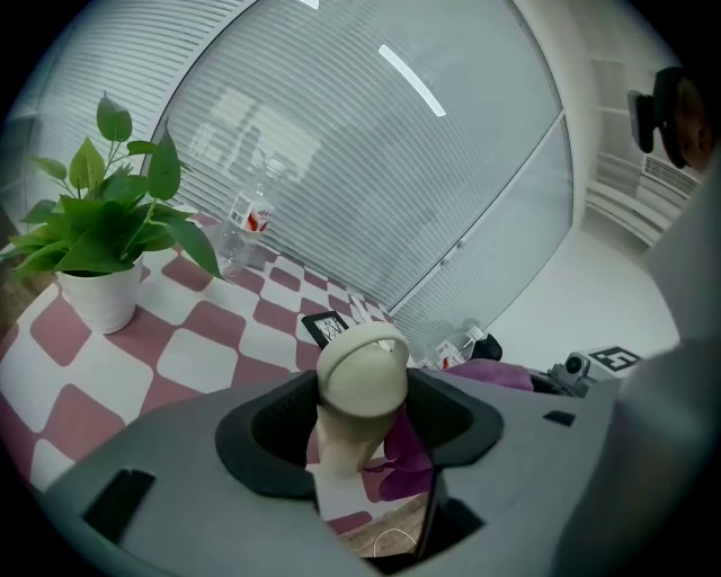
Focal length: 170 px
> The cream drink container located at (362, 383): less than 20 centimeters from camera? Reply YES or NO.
YES
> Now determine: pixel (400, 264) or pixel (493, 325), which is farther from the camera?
It's pixel (493, 325).
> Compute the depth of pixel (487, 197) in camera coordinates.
That's 60 centimeters.
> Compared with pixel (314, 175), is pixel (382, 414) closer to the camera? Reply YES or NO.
YES
